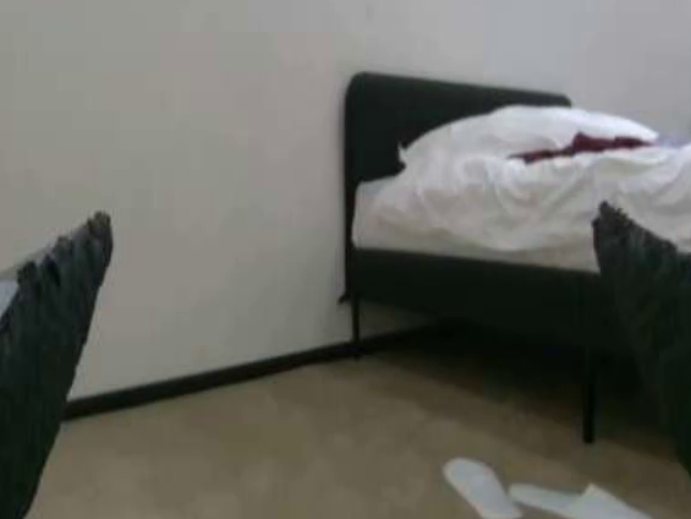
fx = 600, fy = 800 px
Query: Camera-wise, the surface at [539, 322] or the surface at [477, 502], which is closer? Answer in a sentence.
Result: In the comparison between the surface at [539, 322] and the surface at [477, 502], the closer to the camera is the surface at [477, 502].
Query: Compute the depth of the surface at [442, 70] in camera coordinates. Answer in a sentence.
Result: The surface at [442, 70] appears at a camera distance of 2.49 m.
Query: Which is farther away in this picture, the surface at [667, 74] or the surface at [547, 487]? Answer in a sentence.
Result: Of the surface at [667, 74] and the surface at [547, 487], the one farther from the camera is the surface at [667, 74].
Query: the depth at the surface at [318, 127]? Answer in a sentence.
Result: The estimated depth of the surface at [318, 127] from the camera is 2.17 m.
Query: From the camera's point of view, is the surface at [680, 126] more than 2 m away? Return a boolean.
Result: true
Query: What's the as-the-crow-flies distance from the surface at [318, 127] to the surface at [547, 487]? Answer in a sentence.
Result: The real-world distance between the surface at [318, 127] and the surface at [547, 487] is approximately 1.25 m.
